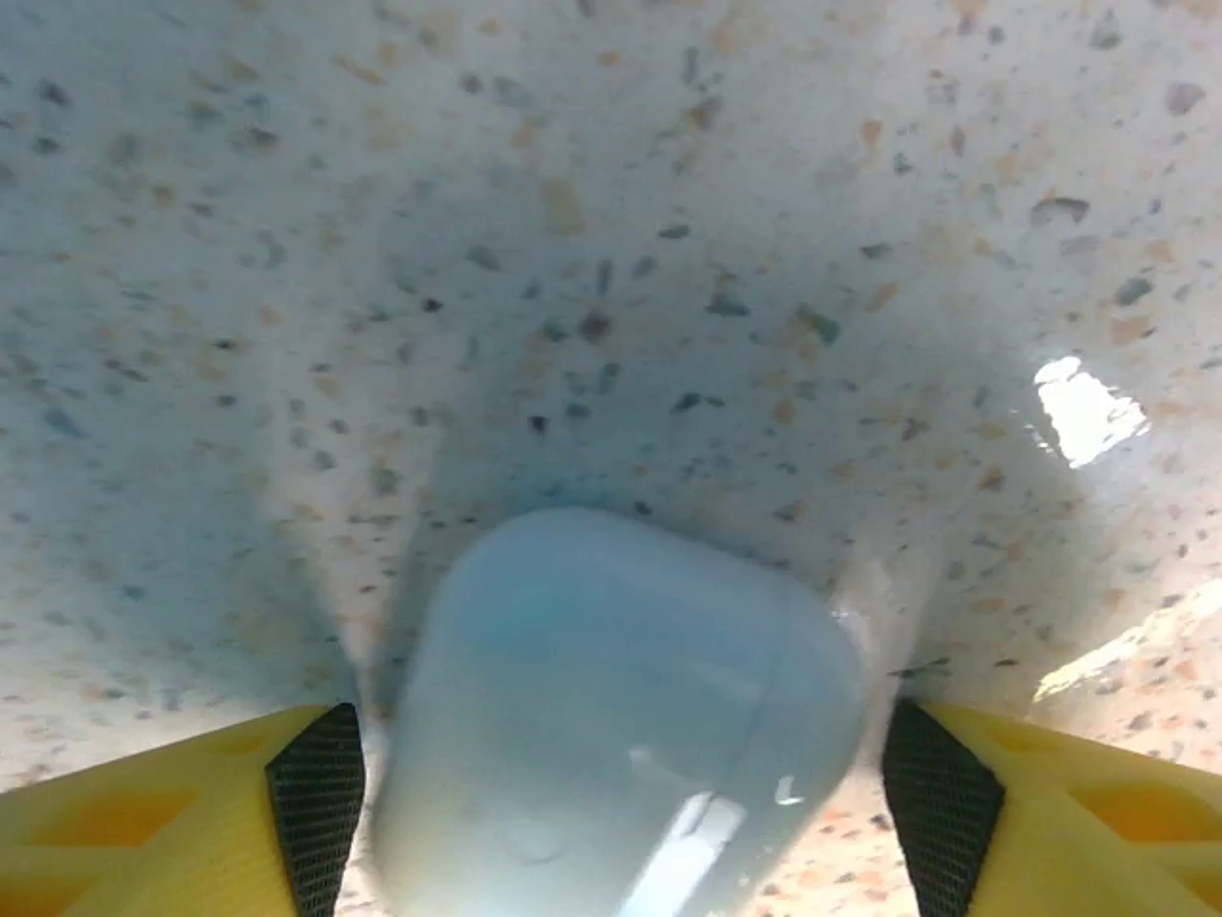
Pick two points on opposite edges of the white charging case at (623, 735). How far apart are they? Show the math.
True size ~ 5.2 cm
Edges: (399, 695), (845, 775)
Size in the image = sqrt((845 - 399)**2 + (775 - 695)**2) = 453 px
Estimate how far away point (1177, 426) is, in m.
0.071
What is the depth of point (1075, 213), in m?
0.064
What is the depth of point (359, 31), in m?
0.062
